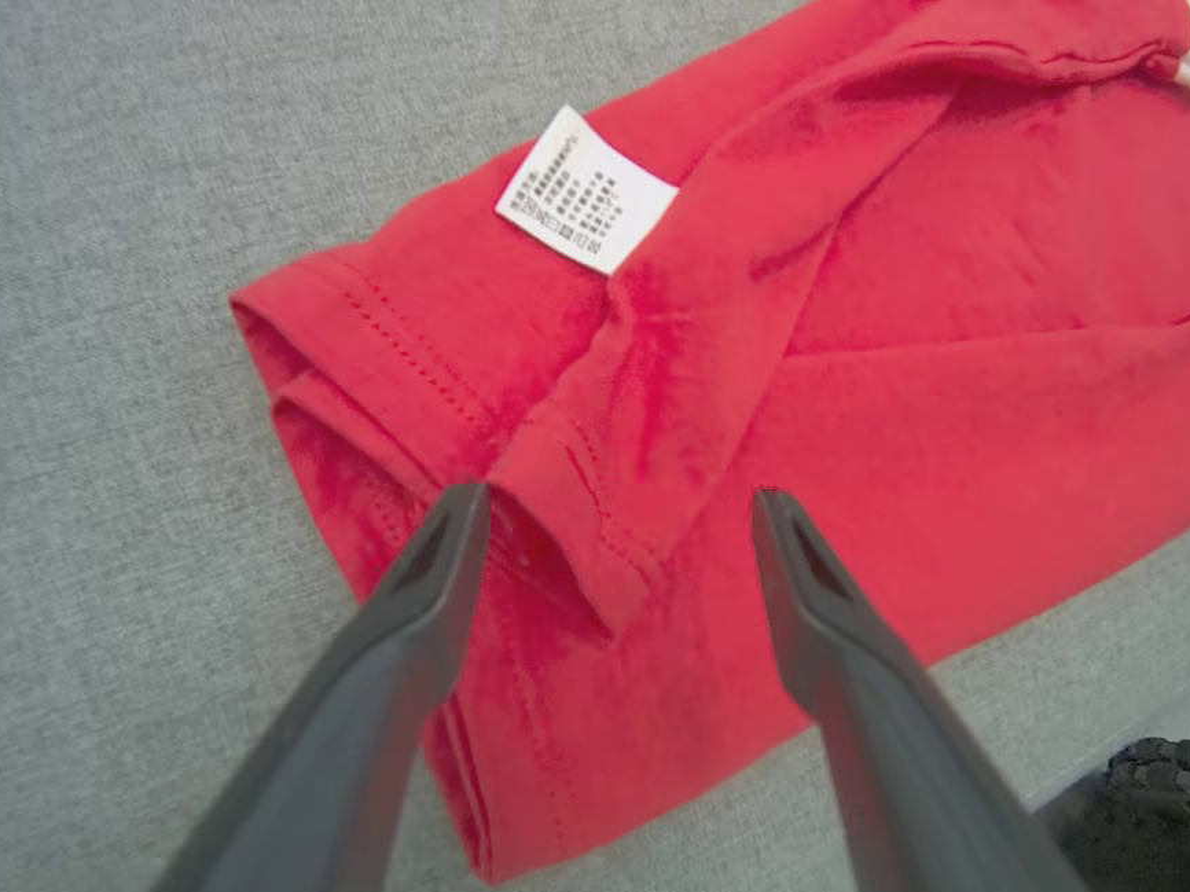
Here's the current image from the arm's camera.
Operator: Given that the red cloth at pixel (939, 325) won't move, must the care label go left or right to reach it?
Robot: Right.
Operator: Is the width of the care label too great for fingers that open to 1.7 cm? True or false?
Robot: True.
